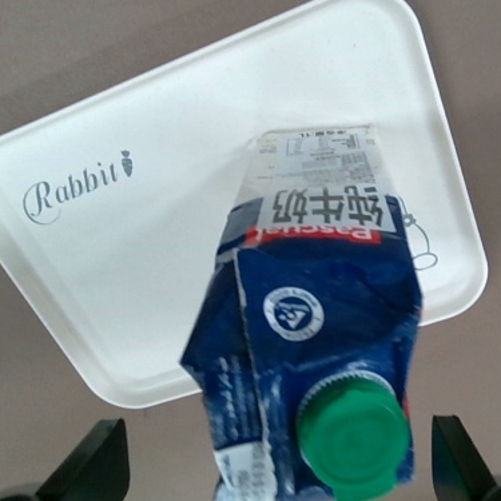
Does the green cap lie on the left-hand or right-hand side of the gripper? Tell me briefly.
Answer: Right, as far as I can tell.
